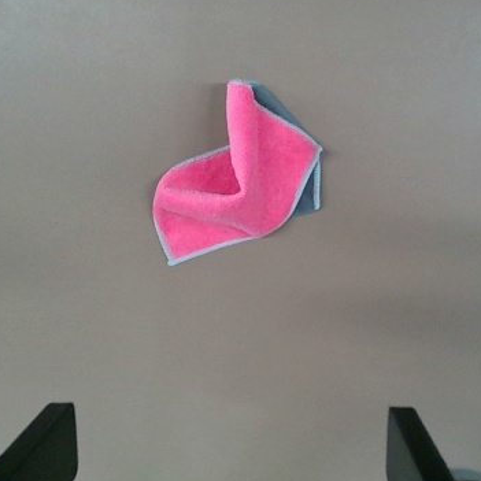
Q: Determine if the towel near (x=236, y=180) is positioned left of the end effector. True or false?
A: True
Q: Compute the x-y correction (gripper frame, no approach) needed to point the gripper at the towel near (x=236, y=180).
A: Left: 2.3 cm; up: 6.0 cm
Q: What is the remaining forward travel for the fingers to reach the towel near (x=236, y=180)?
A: 40.3 cm
